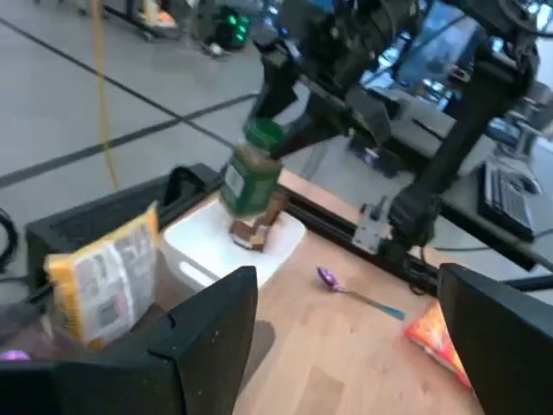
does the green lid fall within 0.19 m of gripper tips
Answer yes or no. no
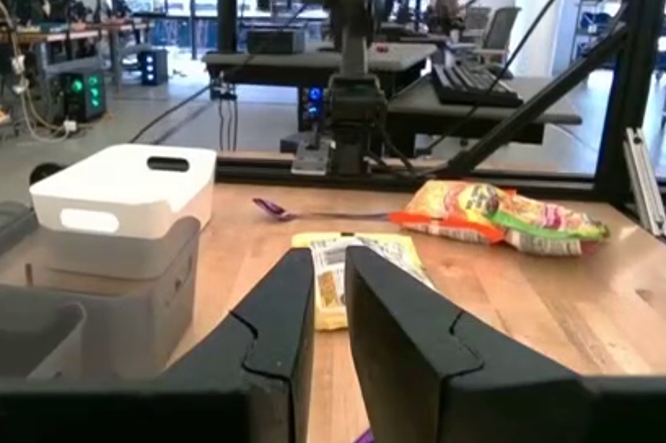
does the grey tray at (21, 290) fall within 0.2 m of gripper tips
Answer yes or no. no
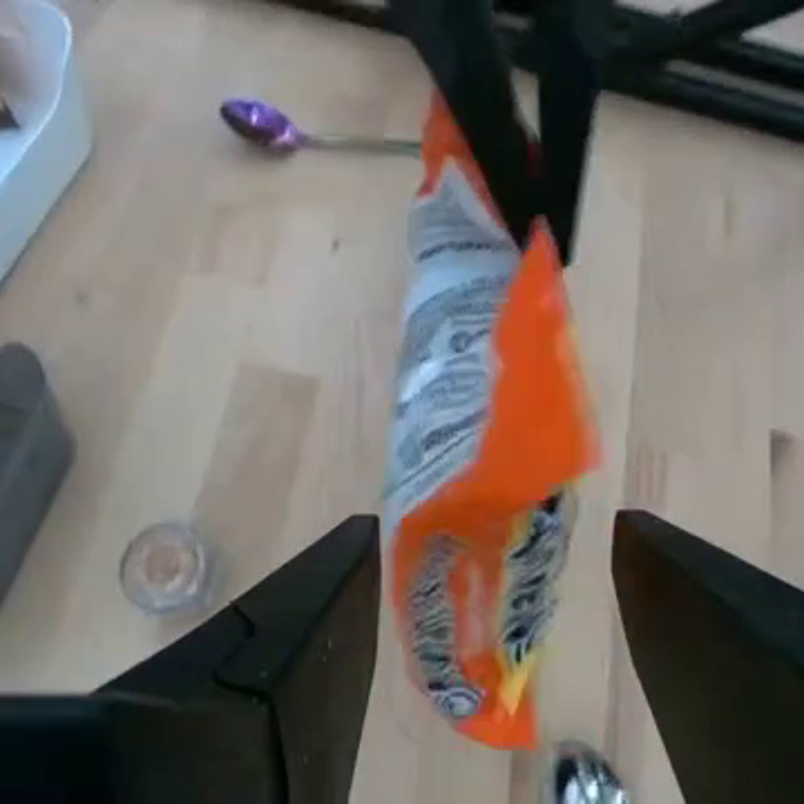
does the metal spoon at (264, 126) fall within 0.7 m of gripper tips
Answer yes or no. yes
